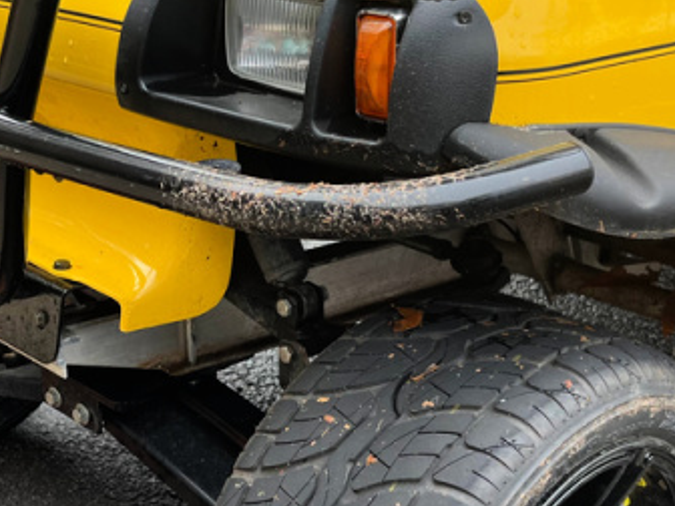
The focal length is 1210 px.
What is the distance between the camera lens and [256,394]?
3.66 m

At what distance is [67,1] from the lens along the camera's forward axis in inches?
78.9

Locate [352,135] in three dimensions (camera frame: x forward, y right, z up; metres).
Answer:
(1.72, 0.02, 0.17)

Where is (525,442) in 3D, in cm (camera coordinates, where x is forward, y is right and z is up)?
(173, 27, -27)

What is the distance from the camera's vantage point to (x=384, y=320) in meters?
2.02

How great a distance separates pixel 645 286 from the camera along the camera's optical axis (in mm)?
2630

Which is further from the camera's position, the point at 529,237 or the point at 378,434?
the point at 529,237

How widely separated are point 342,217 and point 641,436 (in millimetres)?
747

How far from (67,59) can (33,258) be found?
45cm

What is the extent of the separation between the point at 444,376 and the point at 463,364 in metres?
0.04

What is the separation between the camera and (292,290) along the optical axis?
223cm

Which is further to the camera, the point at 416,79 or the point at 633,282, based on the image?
the point at 633,282

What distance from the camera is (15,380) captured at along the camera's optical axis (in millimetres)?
2769

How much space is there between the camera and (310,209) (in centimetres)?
149

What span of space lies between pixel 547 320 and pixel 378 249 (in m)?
0.53

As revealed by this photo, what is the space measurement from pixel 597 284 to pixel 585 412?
816 millimetres

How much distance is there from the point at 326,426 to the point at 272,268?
469 mm

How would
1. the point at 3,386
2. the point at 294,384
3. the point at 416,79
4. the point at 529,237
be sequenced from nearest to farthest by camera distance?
the point at 416,79 < the point at 294,384 < the point at 529,237 < the point at 3,386

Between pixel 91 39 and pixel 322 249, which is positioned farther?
pixel 322 249

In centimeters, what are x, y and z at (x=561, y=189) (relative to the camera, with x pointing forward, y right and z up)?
(153, 28, 8)

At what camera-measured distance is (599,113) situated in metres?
1.89

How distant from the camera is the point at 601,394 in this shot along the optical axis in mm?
1845

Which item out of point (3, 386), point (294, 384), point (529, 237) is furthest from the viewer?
point (3, 386)
